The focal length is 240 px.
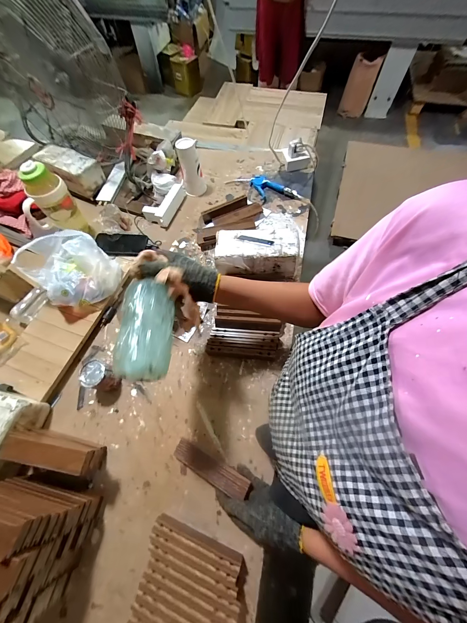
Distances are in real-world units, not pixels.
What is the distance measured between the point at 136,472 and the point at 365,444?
0.51m

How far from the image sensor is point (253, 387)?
1.895ft

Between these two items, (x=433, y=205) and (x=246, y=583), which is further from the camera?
(x=246, y=583)

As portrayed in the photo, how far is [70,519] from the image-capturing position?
1.361 ft

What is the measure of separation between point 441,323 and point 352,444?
139mm

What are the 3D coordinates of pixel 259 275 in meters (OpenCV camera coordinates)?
(0.075, -0.103, 0.689)

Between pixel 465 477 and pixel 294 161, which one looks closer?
pixel 465 477

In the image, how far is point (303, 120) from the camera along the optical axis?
1.72m

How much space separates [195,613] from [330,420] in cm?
43.1

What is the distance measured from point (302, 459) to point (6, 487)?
537 mm

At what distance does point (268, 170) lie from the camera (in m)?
0.97

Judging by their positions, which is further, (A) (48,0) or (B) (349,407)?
(A) (48,0)

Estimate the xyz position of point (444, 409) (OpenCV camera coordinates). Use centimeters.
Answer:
(14.7, 6.8, 16.8)

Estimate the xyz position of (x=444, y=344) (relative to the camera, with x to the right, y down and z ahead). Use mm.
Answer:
(155, 24, 177)

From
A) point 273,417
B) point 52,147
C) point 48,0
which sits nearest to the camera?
point 273,417

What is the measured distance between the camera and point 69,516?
1.361 feet

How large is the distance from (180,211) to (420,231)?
83.6cm

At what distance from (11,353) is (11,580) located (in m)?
0.48

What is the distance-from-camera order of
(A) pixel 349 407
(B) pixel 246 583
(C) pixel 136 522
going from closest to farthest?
(A) pixel 349 407
(B) pixel 246 583
(C) pixel 136 522

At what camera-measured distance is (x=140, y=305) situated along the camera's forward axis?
0.39 m

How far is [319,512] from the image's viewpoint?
26.4 cm

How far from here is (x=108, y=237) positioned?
31.97 inches

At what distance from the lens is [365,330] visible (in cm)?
24.4
